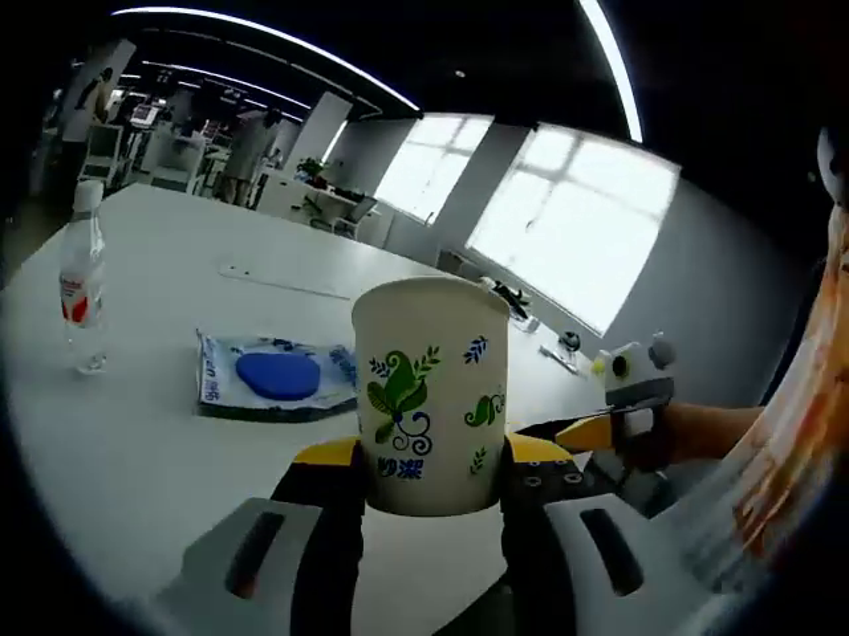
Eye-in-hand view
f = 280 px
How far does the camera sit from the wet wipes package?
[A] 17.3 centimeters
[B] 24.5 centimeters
B
